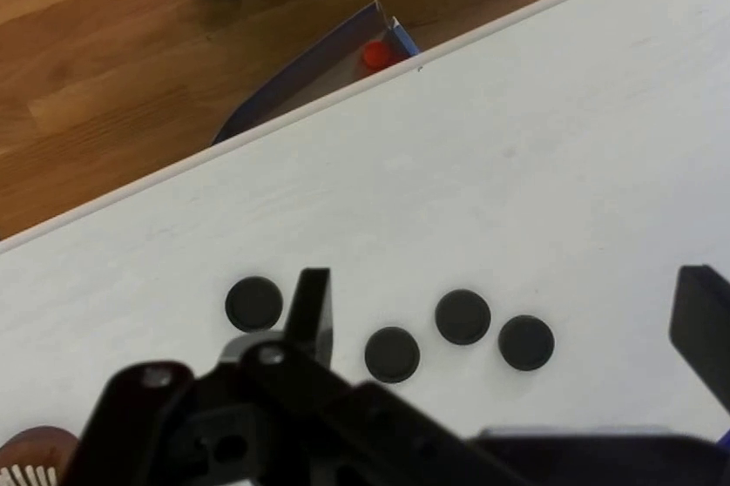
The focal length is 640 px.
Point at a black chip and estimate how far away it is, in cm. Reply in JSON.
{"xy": [526, 342], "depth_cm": 36.2}
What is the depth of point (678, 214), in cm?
36.4
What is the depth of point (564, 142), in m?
0.359
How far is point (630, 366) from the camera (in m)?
0.371
